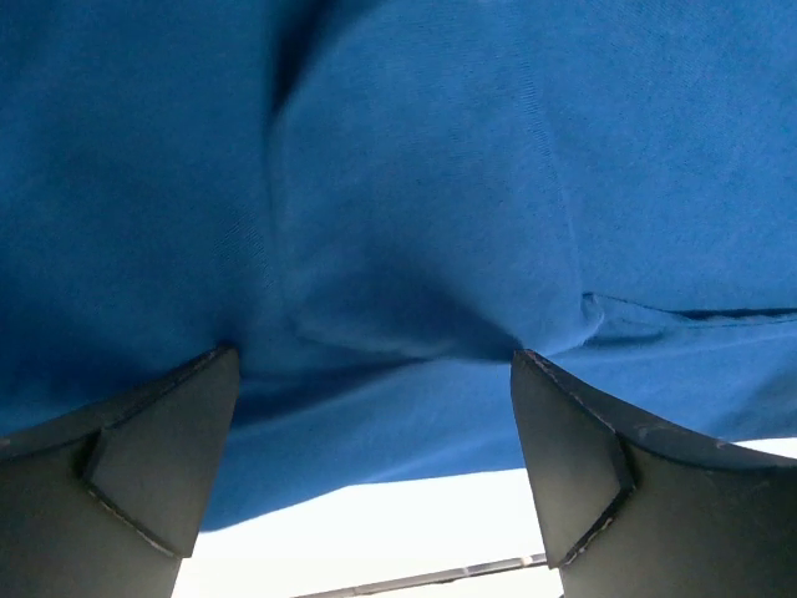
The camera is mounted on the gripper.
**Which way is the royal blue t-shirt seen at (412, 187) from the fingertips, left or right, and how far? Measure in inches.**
0.4 right

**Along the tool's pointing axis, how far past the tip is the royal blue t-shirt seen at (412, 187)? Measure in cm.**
2.3

